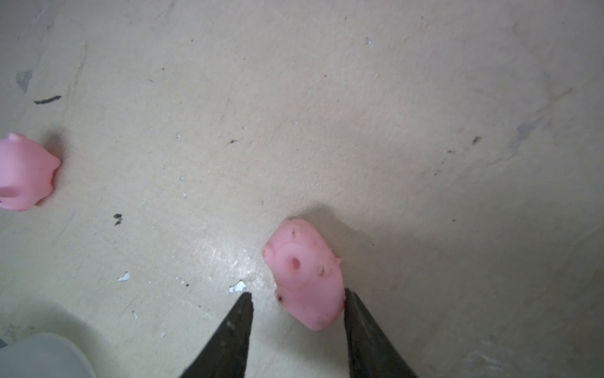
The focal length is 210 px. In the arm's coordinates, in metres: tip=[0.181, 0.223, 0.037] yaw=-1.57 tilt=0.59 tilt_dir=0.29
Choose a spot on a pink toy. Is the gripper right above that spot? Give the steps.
Pink toy: pixel (303, 263)
Where the gripper would land: (296, 307)
Gap right in the image ≈ 0.003 m
Gap up in the image ≈ 0.018 m
Image right, in the arm's axes = (cos(yaw), sin(yaw)) = (cos(-1.57), sin(-1.57)) = (0.001, -1.000)
Image up, in the arm's axes = (-sin(yaw), cos(yaw)) = (1.000, 0.001)
Move = gap right * image right + gap up * image up = 0.003 * (0.001, -1.000) + 0.018 * (1.000, 0.001) = (0.018, -0.003) m
Target = tip + move = (0.181, 0.223) + (0.018, -0.003) = (0.199, 0.220) m
Length of the move = sqrt(0.018^2 + (-0.003)^2) = 0.018 m
Lined up (within 0.02 m)? 0.018 < 0.02, so yes
